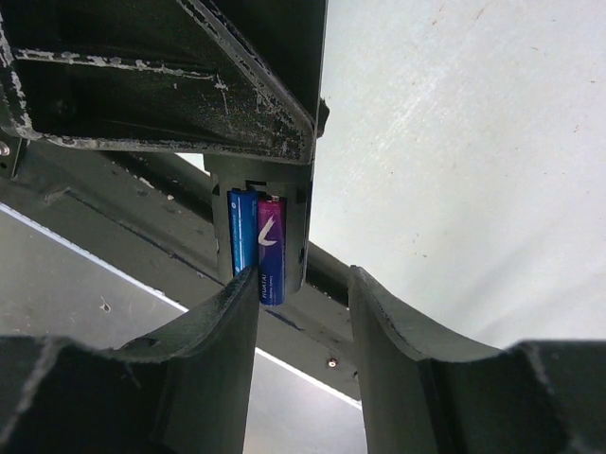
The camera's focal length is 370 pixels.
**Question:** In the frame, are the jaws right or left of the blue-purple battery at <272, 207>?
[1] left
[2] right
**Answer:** 2

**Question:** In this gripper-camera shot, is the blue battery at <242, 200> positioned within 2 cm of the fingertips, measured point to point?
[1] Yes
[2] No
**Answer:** 2

